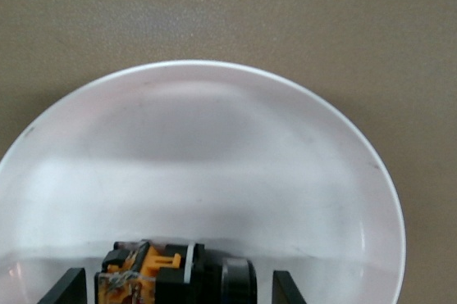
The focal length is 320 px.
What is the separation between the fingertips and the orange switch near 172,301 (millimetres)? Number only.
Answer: 37
